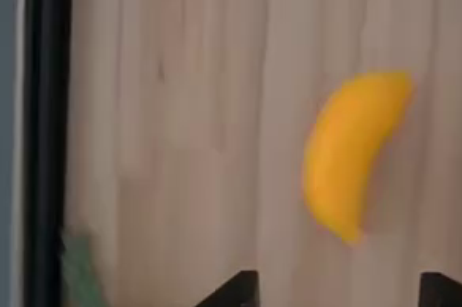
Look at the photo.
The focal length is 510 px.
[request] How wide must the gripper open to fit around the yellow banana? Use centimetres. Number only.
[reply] 3.6
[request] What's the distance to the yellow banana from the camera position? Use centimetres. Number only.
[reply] 26.0
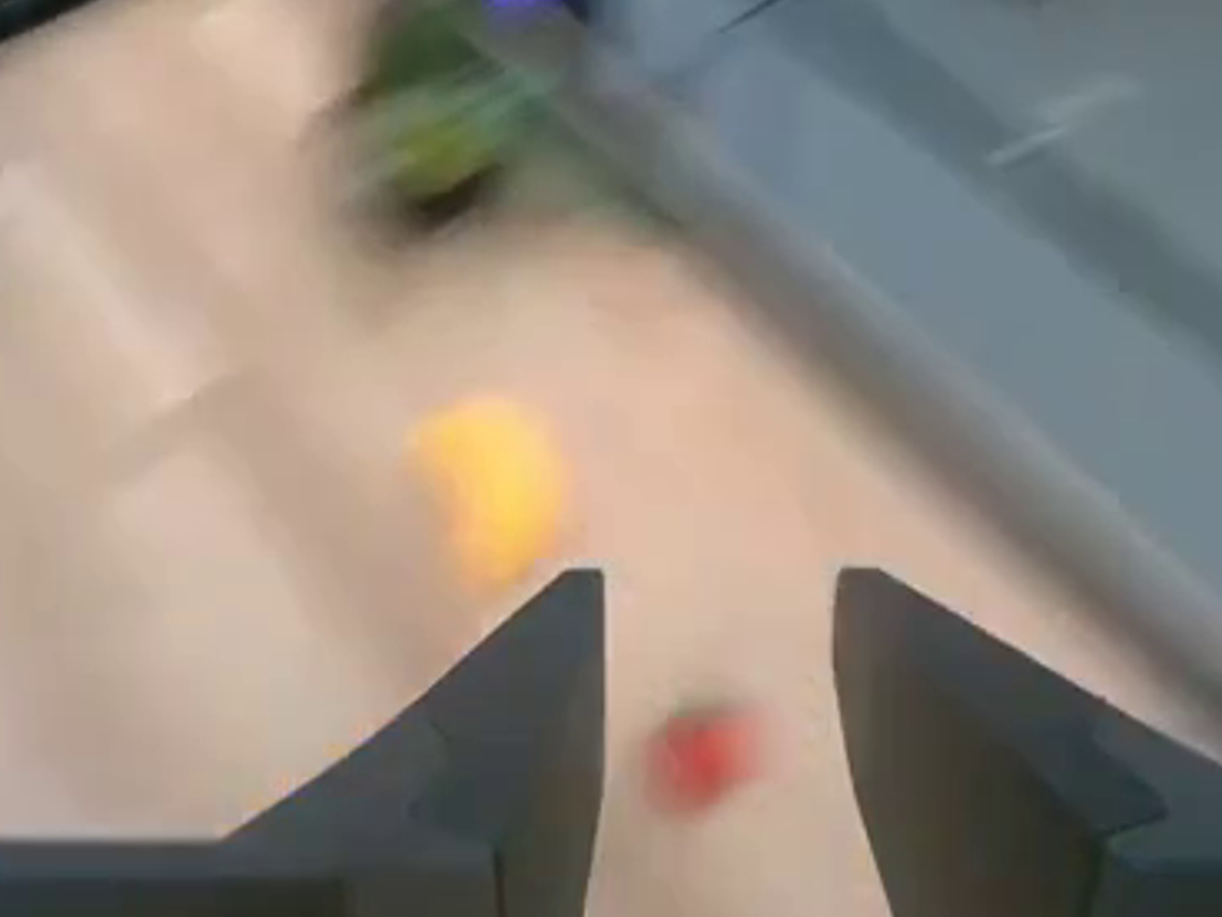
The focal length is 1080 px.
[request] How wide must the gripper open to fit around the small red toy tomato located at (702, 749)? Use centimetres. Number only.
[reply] 4.7
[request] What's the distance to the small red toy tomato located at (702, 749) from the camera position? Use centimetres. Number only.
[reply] 48.4
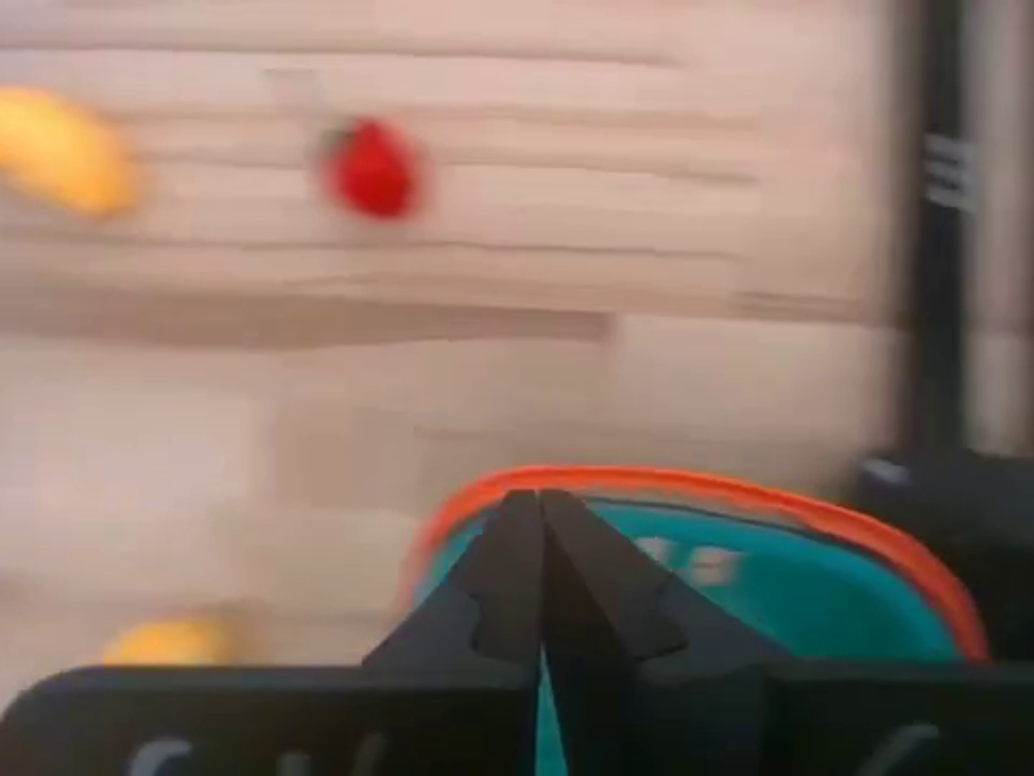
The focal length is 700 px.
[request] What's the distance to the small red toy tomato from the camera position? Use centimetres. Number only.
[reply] 29.0
